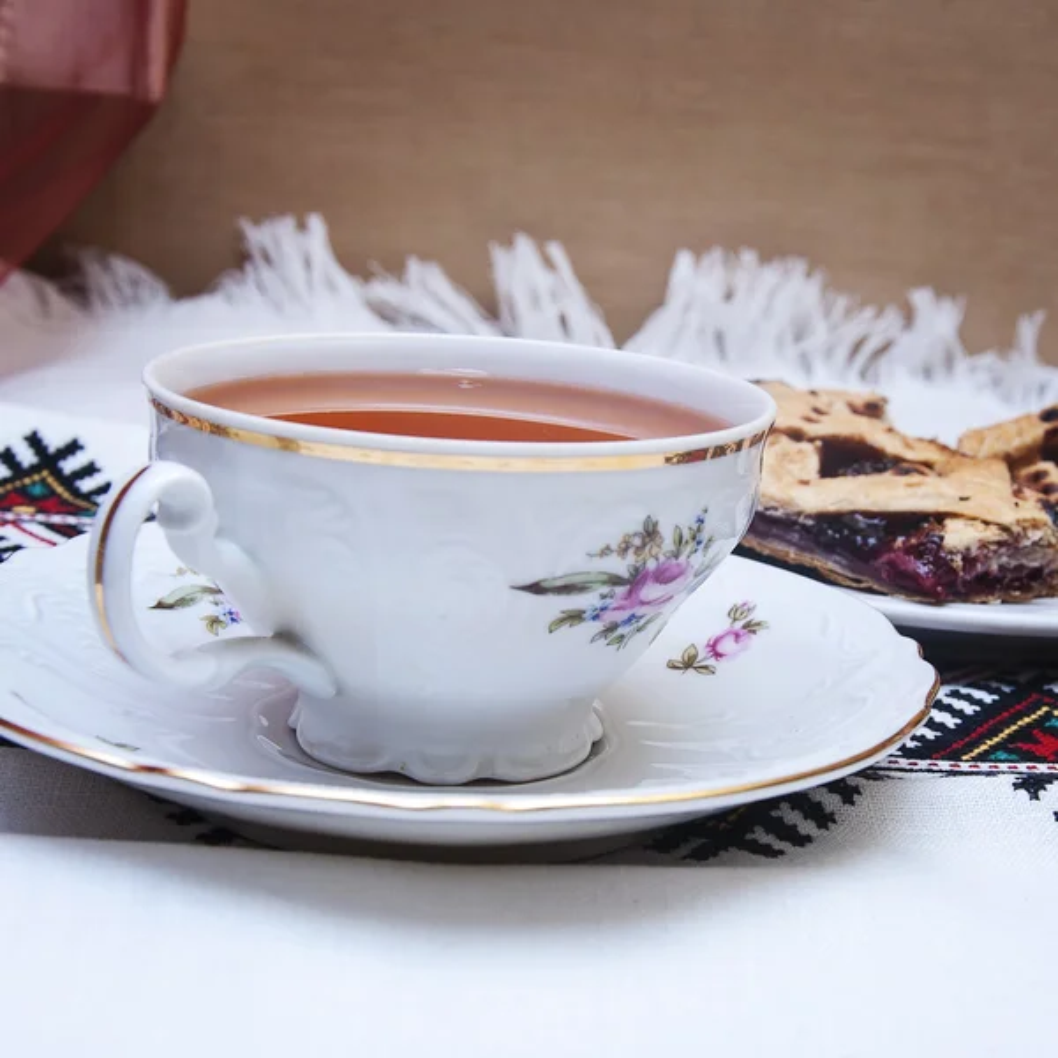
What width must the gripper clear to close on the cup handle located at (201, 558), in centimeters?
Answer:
It's about 2.5 centimeters across.
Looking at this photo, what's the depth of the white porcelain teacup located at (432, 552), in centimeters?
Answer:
It's 34.1 centimeters away.
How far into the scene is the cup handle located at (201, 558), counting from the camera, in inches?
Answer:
It's about 13.8 inches away.
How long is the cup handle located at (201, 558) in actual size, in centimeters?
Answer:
close to 4.3 centimeters
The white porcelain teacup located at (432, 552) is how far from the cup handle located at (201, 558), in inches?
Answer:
Straight line: 1.5 inches.
